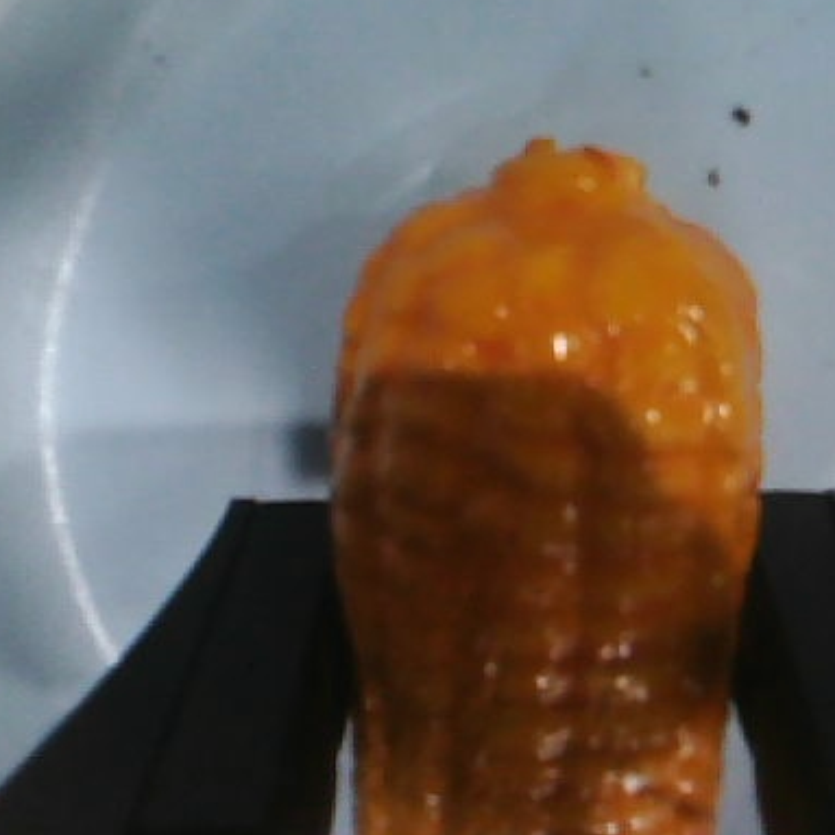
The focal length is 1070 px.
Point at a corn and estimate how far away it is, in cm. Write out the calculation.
Pixel: (548, 461)
Edge pixels: (336, 488), (755, 488)
Apparent size = 755 − 336 = 419 px
True size ≈ 3.8 cm
Distance from the camera = focal length × true size ÷ apparent size = 1070 × 3.8 ÷ 419 = 9.7 cm
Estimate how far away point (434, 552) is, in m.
0.095
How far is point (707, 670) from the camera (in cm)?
9.8
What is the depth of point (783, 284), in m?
0.133
